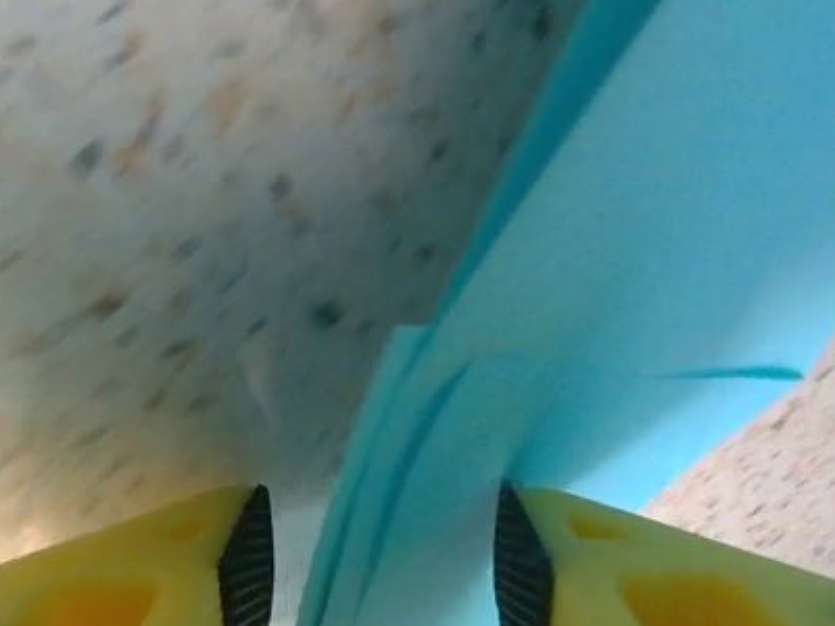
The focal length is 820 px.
<question>Do I correct left or right to get aligned with the folded light-blue paper plane at (704, 132)? Use a full sentence.</question>
<answer>In the photo, the folded light-blue paper plane at (704, 132) is found to the right of the gripper.</answer>
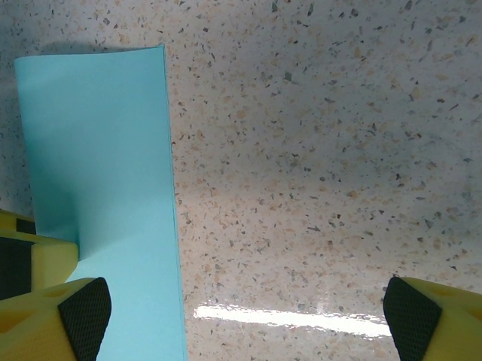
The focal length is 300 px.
<question>Do I correct left or right to get aligned with the paper at (105, 173)? Use a full sentence.</question>
<answer>In the photo, the paper at (105, 173) is found to the left of the gripper.</answer>
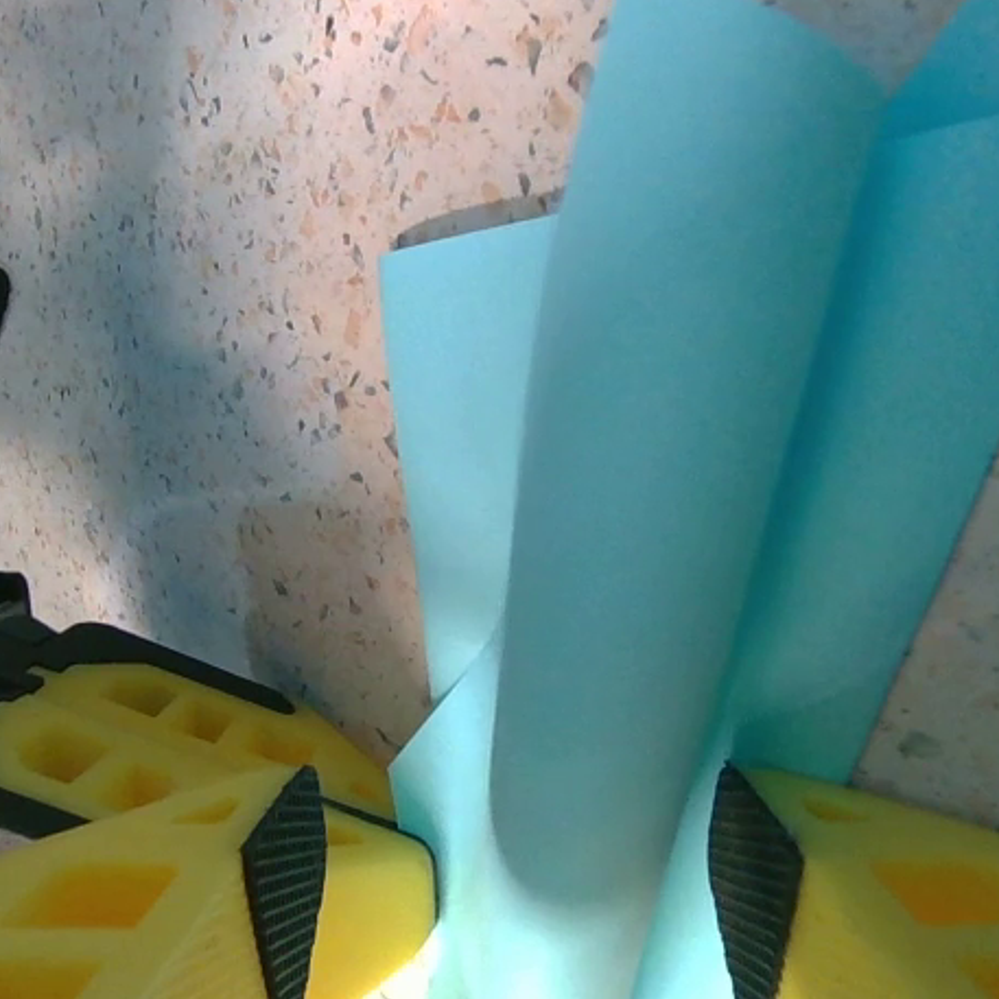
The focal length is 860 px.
<question>Do I correct left or right to get aligned with the paper at (678, 396)? Use a full sentence.</question>
<answer>In the photo, the paper at (678, 396) is found to the right of the gripper.</answer>
